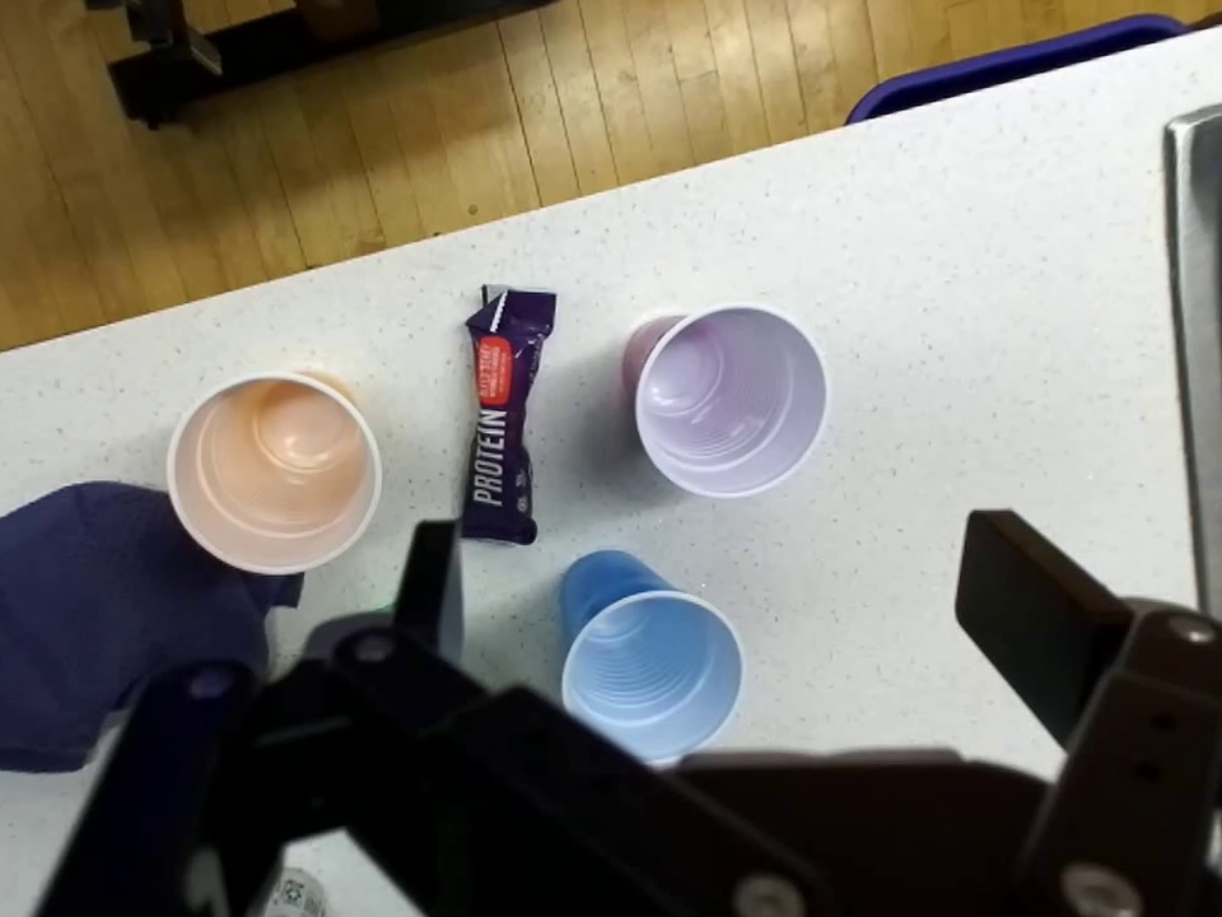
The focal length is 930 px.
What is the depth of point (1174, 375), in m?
0.579
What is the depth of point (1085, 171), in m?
0.542
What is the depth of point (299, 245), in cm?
135.6
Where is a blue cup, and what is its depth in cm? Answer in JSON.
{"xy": [649, 641], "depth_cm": 52.2}
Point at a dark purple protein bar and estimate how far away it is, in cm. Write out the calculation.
Position in the image: (508, 326)
Edge pixels: (492, 539), (512, 290)
Span in the image = sqrt((512 - 492)^2 + (539 - 290)^2) = 250 px
True span ≈ 13.9 cm
Distance = focal length * true span / span in the image = 930 * 13.9 / 250 = 51.7 cm
